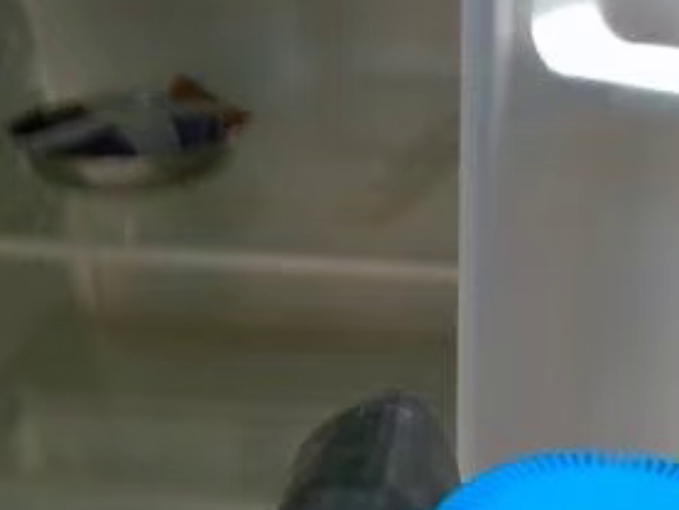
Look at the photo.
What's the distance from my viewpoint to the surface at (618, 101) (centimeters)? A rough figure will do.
28

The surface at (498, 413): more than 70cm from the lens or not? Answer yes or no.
no

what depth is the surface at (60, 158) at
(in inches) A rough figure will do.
27

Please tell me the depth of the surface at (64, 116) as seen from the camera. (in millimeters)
753

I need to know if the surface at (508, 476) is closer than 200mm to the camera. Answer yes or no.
yes

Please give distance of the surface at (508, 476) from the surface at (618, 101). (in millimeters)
218

